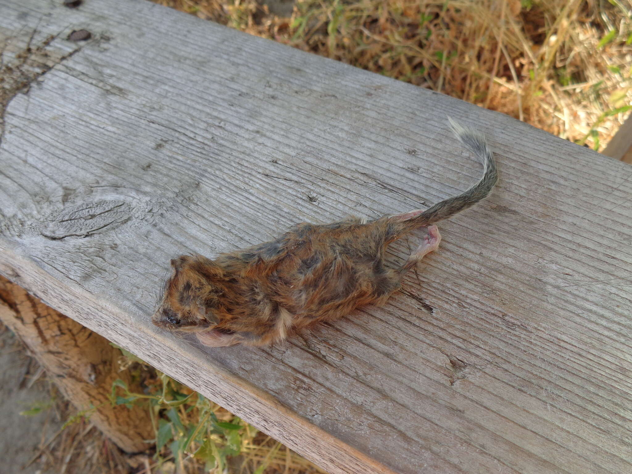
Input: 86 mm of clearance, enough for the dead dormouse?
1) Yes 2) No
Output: 1) Yes
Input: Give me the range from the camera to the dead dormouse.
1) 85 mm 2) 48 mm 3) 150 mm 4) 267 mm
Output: 4) 267 mm
